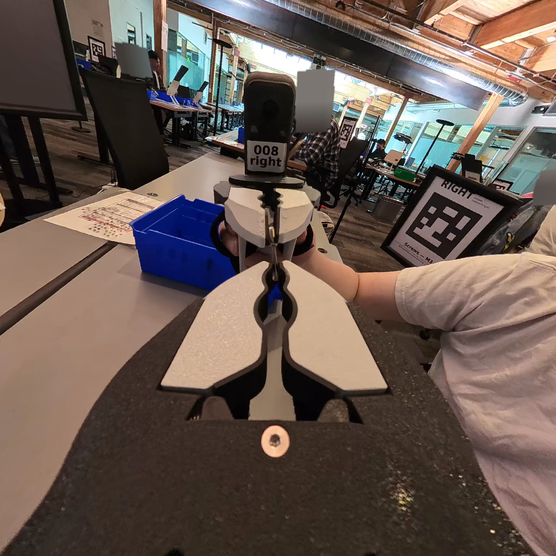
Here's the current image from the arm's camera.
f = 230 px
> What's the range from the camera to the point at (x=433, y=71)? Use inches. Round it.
Around 190 inches
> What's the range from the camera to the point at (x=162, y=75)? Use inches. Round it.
Around 174 inches
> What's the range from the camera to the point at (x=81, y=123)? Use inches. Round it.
Around 155 inches
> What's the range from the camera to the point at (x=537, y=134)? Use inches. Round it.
Around 195 inches
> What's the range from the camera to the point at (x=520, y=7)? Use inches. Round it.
Around 144 inches
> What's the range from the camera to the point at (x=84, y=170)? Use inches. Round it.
Around 101 inches
